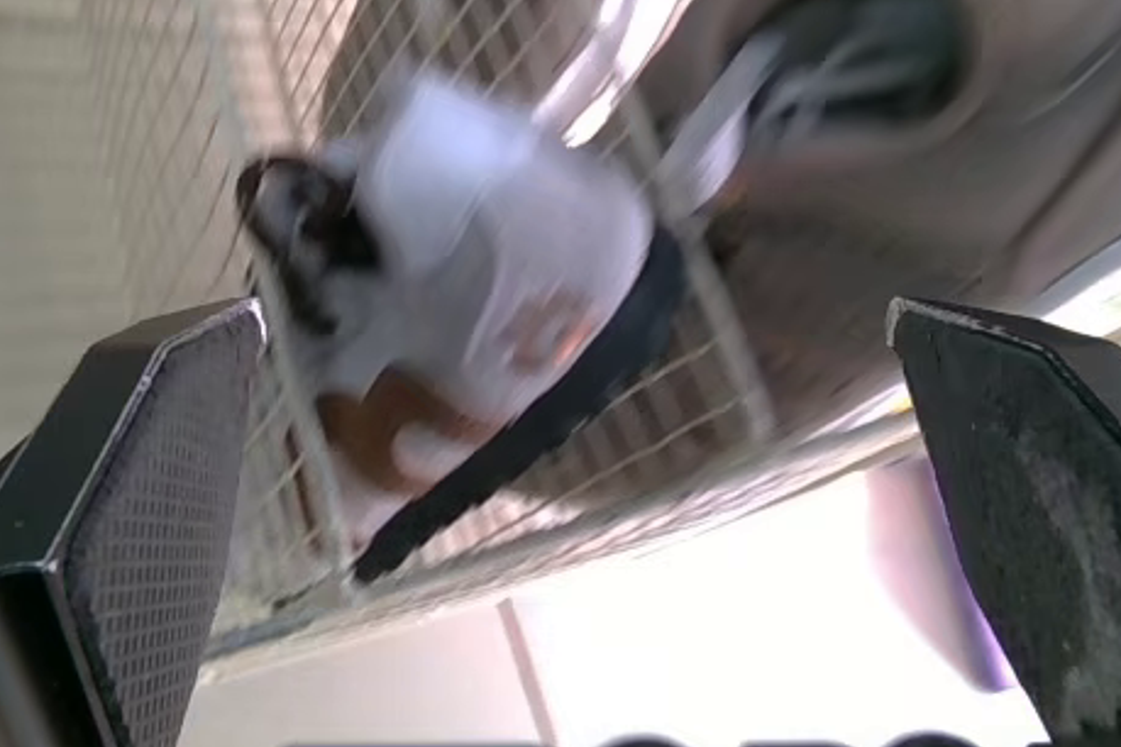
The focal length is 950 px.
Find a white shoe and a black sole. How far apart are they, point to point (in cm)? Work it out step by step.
White shoe: pixel (482, 281), depth ≈ 17.0 cm
Black sole: pixel (636, 338), depth ≈ 18.4 cm
Gap across the image ≈ 3.1 cm
Depth gap = 18.4 - 17.0 = 1.4 cm
Distance = √(gap across the image² + depth gap²) = √(3.1² + 1.4²) = 3.4 cm
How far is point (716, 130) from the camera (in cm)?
17.7
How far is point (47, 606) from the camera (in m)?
0.061
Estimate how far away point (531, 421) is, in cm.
18.4
